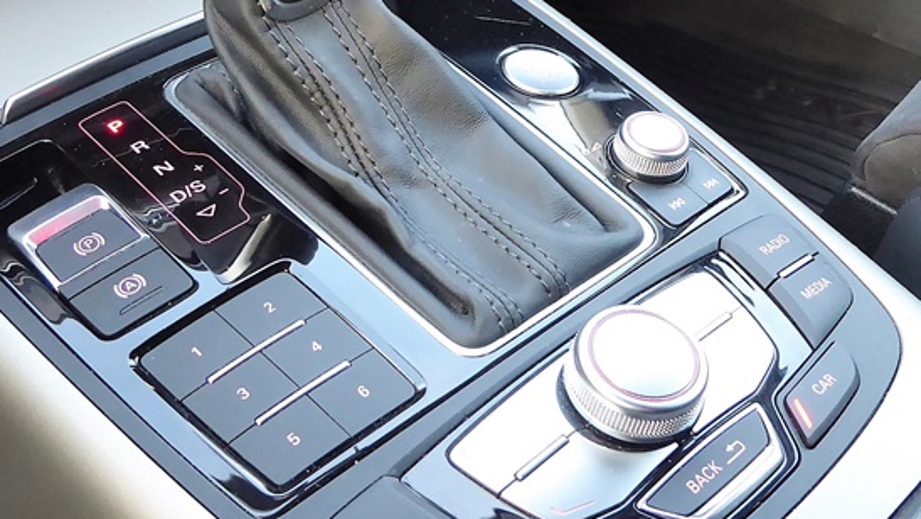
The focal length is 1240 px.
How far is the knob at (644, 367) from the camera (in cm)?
34.1
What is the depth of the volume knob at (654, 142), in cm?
42.5
